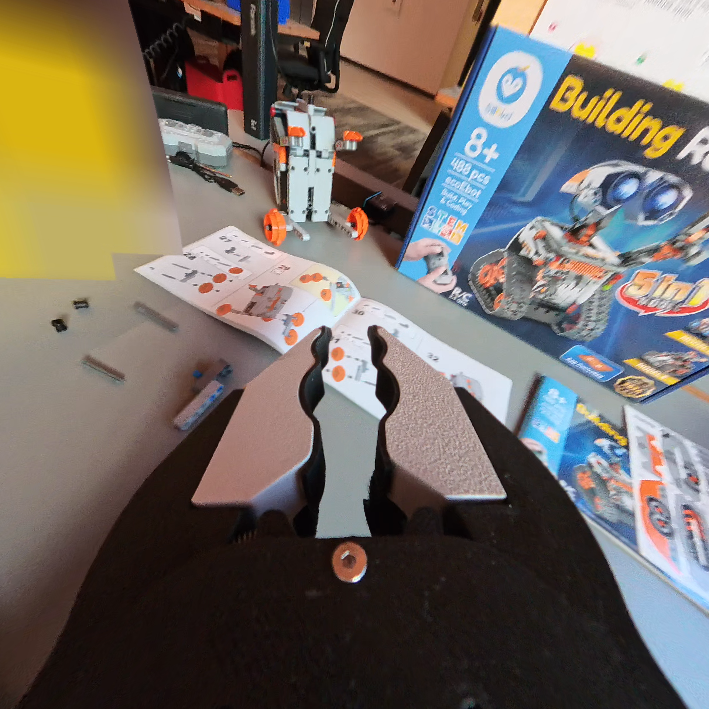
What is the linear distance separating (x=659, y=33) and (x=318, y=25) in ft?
10.110

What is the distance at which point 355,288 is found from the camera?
33.3 centimetres

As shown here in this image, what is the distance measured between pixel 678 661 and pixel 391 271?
393mm

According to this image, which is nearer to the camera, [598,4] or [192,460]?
[192,460]

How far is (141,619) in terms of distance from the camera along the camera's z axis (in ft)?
0.144

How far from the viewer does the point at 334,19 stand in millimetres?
2201

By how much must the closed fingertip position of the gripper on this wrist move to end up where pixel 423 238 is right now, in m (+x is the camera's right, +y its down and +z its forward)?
(0.082, -0.122, 0.192)

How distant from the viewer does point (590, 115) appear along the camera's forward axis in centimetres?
22.4

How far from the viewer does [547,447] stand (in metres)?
0.261

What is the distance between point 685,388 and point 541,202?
1.080 ft

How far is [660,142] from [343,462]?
324 millimetres

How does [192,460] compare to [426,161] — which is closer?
[192,460]

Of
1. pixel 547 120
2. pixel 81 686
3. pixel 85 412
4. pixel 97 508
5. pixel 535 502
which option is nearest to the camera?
pixel 81 686

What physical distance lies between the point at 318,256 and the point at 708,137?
332mm

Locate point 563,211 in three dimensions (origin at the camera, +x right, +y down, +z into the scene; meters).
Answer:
(0.186, -0.127, 0.264)

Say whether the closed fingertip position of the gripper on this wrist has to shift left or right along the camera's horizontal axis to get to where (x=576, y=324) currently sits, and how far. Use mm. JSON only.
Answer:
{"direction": "right", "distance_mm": 235}

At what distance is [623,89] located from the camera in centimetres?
20.9

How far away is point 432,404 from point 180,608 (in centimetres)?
7.0

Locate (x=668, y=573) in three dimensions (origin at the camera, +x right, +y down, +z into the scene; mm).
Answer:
(230, 160, 218)

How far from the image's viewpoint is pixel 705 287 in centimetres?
24.5

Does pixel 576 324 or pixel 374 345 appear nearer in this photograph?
pixel 374 345

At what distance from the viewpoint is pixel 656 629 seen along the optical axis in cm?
19.4

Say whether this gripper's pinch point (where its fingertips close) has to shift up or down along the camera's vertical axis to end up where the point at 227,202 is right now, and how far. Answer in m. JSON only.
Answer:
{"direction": "up", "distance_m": 0.190}

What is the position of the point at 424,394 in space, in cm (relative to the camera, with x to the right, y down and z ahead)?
(2.2, 1.2, 9.2)

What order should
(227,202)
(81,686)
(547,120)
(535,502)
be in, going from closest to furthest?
(81,686) < (535,502) < (547,120) < (227,202)

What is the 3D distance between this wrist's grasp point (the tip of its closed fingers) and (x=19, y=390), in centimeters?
22.4

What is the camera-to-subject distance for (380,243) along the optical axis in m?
0.426
